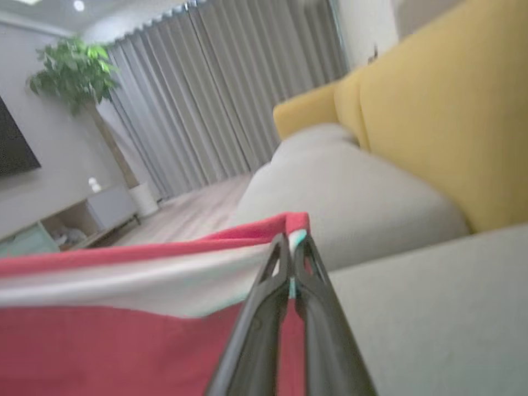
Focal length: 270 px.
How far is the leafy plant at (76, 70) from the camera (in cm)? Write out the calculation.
Physical span: about 62.3 cm
Opposite edges: (61, 98), (90, 44)
Span in pixels = sqrt((90 - 61)^2 + (98 - 44)^2) = 61 px
Depth = focal length * physical span / span in pixels = 270 * 62.3 / 61 = 275.8 cm
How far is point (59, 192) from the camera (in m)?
2.519
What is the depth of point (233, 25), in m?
3.122
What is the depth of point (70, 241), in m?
2.320
